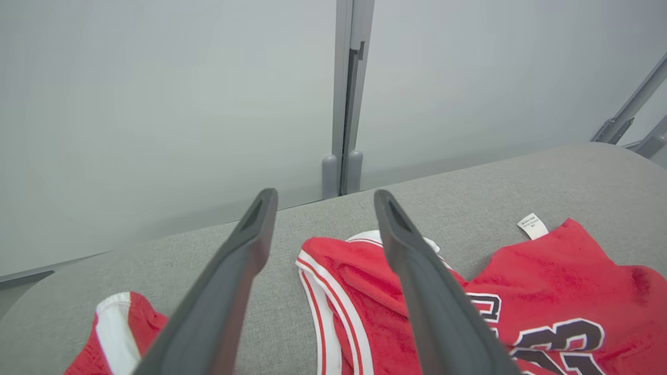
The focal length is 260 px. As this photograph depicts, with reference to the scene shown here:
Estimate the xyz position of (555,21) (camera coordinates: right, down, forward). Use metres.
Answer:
(0.513, -0.371, 0.557)

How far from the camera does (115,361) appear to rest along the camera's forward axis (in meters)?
0.160

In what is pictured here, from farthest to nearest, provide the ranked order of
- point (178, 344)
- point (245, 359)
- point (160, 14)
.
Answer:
point (160, 14), point (245, 359), point (178, 344)

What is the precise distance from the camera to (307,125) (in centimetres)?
56.2

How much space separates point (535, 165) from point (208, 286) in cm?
57.1

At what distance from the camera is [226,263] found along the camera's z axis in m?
0.070

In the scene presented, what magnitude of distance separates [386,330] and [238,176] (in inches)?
18.65

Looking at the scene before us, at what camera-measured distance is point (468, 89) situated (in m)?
0.624

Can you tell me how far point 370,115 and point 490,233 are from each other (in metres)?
0.366

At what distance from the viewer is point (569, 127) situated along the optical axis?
86.3 centimetres

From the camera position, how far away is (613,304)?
23.0cm

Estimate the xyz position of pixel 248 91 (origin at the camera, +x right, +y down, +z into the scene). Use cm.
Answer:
(-15.9, -16.7, 47.3)

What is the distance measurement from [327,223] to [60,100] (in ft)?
1.554

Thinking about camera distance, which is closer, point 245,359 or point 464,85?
point 245,359

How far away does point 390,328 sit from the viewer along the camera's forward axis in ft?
0.787

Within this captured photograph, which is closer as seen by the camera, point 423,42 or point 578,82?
point 423,42

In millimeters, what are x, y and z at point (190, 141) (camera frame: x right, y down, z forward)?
(-284, -79, 502)

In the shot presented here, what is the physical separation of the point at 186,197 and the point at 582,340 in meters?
0.685

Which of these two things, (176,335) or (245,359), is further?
(245,359)

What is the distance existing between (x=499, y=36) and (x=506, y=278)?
549 mm

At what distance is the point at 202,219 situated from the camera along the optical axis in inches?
25.64

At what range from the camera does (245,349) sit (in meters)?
0.239

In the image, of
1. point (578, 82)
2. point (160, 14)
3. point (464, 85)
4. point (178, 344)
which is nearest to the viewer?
point (178, 344)
